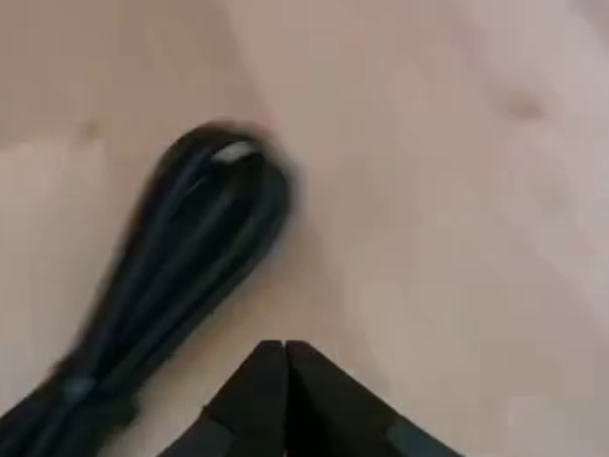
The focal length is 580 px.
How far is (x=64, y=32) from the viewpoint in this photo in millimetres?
190

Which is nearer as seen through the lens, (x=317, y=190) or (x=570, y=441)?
(x=570, y=441)

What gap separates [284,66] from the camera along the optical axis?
0.594ft

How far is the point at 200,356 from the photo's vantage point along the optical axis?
140mm

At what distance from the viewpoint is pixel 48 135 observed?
0.561ft

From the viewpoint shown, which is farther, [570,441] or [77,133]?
[77,133]

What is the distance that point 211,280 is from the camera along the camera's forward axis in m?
0.140

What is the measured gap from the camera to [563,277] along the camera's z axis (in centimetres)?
14.9

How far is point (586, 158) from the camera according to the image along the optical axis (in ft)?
0.538

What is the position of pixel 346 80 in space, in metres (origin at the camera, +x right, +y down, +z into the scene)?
(0.012, -0.044, 0.178)

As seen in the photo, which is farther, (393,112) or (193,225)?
(393,112)

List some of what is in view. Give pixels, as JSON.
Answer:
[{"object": "black usb-c cable", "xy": [188, 271]}]

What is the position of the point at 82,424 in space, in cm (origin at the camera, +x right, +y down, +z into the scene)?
(-5.2, 4.6, 12.6)

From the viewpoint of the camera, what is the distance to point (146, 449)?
0.130m

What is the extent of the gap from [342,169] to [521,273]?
0.053 meters

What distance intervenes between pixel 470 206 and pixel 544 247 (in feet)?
0.067

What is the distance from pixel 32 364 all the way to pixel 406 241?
4.01 inches
